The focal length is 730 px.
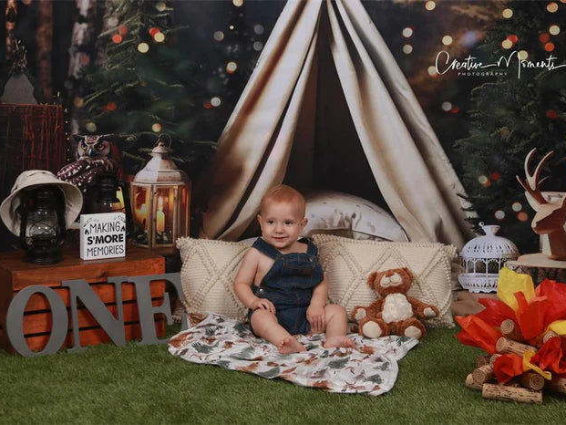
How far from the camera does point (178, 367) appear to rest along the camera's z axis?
2.44 m

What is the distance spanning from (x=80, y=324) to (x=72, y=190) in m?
0.52

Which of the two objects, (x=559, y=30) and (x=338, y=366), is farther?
(x=559, y=30)

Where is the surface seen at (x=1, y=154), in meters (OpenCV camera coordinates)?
(-1.24, -0.25, 3.24)

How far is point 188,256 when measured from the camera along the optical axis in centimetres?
308

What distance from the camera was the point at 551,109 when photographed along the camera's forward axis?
3481mm

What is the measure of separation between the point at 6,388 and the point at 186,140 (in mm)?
1513

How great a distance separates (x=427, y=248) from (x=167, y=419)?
4.86 feet

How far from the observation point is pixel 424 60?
346 centimetres

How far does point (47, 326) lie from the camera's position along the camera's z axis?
103 inches

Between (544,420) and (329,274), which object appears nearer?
(544,420)

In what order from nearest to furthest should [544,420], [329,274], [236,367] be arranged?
[544,420], [236,367], [329,274]

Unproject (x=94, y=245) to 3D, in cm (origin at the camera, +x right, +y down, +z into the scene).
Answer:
(-71, 13, 277)

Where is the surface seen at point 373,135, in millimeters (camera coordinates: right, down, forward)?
(425, -363, 3441)

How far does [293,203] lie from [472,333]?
0.89m

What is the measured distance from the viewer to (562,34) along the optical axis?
346cm

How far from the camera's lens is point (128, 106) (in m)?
3.35

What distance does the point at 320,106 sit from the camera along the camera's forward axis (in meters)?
3.45

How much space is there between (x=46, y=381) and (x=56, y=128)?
1.38m

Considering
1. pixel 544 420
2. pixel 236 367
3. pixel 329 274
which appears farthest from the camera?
pixel 329 274

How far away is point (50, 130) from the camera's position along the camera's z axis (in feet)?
10.8

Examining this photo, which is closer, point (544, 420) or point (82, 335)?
point (544, 420)

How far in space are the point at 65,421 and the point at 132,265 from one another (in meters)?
0.89
